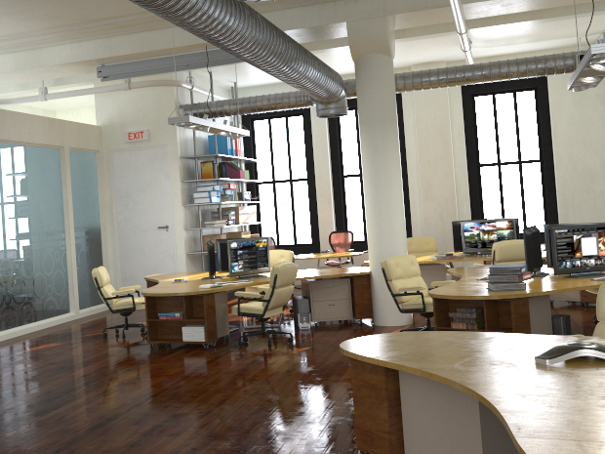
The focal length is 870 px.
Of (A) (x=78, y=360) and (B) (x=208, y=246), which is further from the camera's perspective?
(B) (x=208, y=246)

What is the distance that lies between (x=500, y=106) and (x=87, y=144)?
46.1ft

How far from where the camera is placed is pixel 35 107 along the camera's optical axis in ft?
63.6

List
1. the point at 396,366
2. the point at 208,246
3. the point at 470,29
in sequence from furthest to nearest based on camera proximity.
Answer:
1. the point at 470,29
2. the point at 208,246
3. the point at 396,366

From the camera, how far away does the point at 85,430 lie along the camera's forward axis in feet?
22.4

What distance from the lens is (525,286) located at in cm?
898

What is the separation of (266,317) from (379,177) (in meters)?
2.63

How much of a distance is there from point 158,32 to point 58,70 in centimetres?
201

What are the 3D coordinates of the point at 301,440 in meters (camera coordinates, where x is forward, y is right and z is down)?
(6.41, -0.03, 1.54)

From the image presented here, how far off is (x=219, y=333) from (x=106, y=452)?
16.8 ft

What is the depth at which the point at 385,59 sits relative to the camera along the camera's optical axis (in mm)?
12198

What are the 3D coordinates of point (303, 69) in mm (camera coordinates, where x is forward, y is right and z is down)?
(11251, 7, -2014)

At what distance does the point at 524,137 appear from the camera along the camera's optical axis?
2591 centimetres

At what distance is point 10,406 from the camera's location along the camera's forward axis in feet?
25.5

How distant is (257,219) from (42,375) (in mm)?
10610

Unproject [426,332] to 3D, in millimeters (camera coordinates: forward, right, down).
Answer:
(6415, 845, 737)

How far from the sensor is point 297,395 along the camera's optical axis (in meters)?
7.94

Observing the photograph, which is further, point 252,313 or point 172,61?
point 172,61

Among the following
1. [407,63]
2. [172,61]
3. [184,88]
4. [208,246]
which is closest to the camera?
[208,246]

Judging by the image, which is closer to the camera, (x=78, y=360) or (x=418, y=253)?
(x=78, y=360)

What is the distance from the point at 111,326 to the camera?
13471mm

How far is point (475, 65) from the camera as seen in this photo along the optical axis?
567 inches

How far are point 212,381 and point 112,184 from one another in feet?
27.1
